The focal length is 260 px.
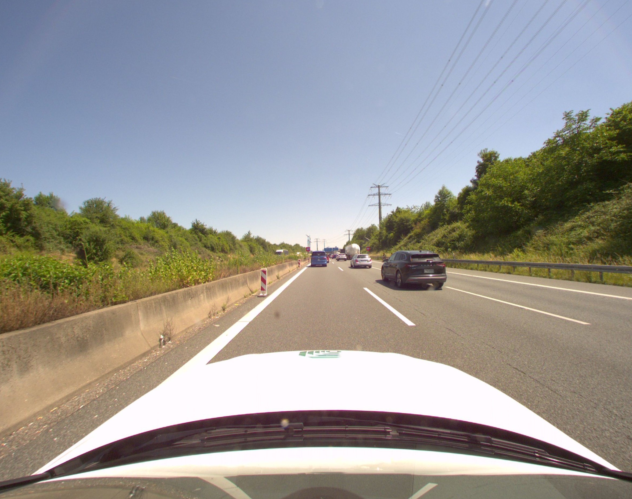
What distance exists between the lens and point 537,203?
2534 centimetres

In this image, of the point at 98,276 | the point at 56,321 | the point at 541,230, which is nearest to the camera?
the point at 56,321

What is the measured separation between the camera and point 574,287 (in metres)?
10.2

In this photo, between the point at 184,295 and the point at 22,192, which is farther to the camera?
the point at 22,192

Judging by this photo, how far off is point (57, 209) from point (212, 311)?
1739 inches

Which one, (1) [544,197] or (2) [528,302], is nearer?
(2) [528,302]

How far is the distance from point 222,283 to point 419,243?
155 feet

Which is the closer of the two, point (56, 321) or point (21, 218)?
point (56, 321)

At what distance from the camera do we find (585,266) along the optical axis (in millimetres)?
12572

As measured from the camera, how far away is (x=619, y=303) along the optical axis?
7141mm

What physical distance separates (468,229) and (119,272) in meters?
34.1

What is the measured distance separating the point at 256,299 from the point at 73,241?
109 ft

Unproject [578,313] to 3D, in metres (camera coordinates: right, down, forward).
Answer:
(6.16, 1.48, 6.09)

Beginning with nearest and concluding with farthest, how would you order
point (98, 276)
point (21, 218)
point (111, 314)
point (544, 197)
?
1. point (111, 314)
2. point (98, 276)
3. point (544, 197)
4. point (21, 218)

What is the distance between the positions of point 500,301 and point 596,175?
23.9 m

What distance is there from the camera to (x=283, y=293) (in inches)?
398

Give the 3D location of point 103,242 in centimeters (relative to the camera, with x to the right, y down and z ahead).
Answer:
(-2357, -75, 2896)

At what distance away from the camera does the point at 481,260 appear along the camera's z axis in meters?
20.7

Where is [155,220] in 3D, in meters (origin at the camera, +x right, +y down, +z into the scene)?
(-32.46, -5.75, 52.69)

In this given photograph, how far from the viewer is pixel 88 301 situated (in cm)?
359

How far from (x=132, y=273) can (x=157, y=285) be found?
0.51m

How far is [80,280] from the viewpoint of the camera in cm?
389

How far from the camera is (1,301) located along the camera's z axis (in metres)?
2.69
